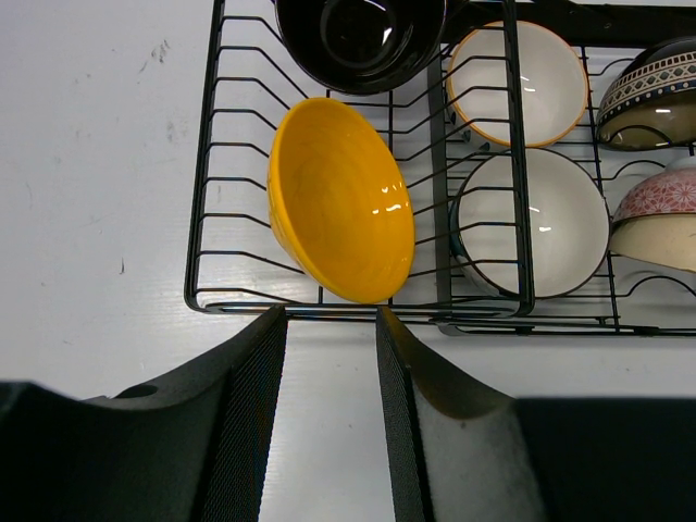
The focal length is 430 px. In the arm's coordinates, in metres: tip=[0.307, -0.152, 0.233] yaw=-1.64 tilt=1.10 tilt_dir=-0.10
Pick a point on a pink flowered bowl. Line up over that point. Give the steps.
Pink flowered bowl: at (668, 193)
Where the gripper would land: (326, 340)
Error right in the picture ≈ 0.243 m
Error up in the picture ≈ 0.102 m
Picture right, in the arm's axes = (cos(yaw), sin(yaw)) = (cos(-1.64), sin(-1.64)) = (-0.069, -0.998)
Picture up, in the arm's axes = (-sin(yaw), cos(yaw)) = (0.998, -0.069)
Move = error right × picture right + error up × picture up = 0.243 × (-0.069, -0.998) + 0.102 × (0.998, -0.069) = (0.085, -0.250) m
Target = tip + move = (0.307, -0.152) + (0.085, -0.250) = (0.392, -0.402) m
Length of the move = √(0.085² + (-0.250)²) = 0.264 m
Lined up already (within 0.02 m)? 0.264 ≥ 0.02, so no
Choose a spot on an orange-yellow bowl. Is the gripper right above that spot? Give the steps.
Orange-yellow bowl: at (339, 203)
Where the gripper would land: (326, 340)
Error right in the picture ≈ 0.006 m
Error up in the picture ≈ 0.082 m
Picture right, in the arm's axes = (cos(yaw), sin(yaw)) = (cos(-1.64), sin(-1.64)) = (-0.069, -0.998)
Picture up, in the arm's axes = (-sin(yaw), cos(yaw)) = (0.998, -0.069)
Move = error right × picture right + error up × picture up = 0.006 × (-0.069, -0.998) + 0.082 × (0.998, -0.069) = (0.081, -0.012) m
Target = tip + move = (0.307, -0.152) + (0.081, -0.012) = (0.388, -0.164) m
Length of the move = √(0.081² + (-0.012)²) = 0.082 m
Lined up (within 0.02 m)? 0.082 ≥ 0.02, so no
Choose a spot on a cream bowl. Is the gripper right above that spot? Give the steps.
Cream bowl: at (569, 212)
Where the gripper would land: (326, 340)
Error right in the picture ≈ 0.179 m
Error up in the picture ≈ 0.092 m
Picture right, in the arm's axes = (cos(yaw), sin(yaw)) = (cos(-1.64), sin(-1.64)) = (-0.069, -0.998)
Picture up, in the arm's axes = (-sin(yaw), cos(yaw)) = (0.998, -0.069)
Move = error right × picture right + error up × picture up = 0.179 × (-0.069, -0.998) + 0.092 × (0.998, -0.069) = (0.079, -0.185) m
Target = tip + move = (0.307, -0.152) + (0.079, -0.185) = (0.386, -0.337) m
Length of the move = √(0.079² + (-0.185)²) = 0.201 m
Lined up (within 0.02 m)? 0.201 ≥ 0.02, so no
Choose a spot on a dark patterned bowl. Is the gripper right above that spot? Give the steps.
Dark patterned bowl: at (663, 119)
Where the gripper would land: (326, 340)
Error right in the picture ≈ 0.299 m
Error up in the picture ≈ 0.196 m
Picture right, in the arm's axes = (cos(yaw), sin(yaw)) = (cos(-1.64), sin(-1.64)) = (-0.069, -0.998)
Picture up, in the arm's axes = (-sin(yaw), cos(yaw)) = (0.998, -0.069)
Move = error right × picture right + error up × picture up = 0.299 × (-0.069, -0.998) + 0.196 × (0.998, -0.069) = (0.175, -0.312) m
Target = tip + move = (0.307, -0.152) + (0.175, -0.312) = (0.482, -0.464) m
Length of the move = √(0.175² + (-0.312)²) = 0.358 m
Lined up (within 0.02 m)? 0.358 ≥ 0.02, so no
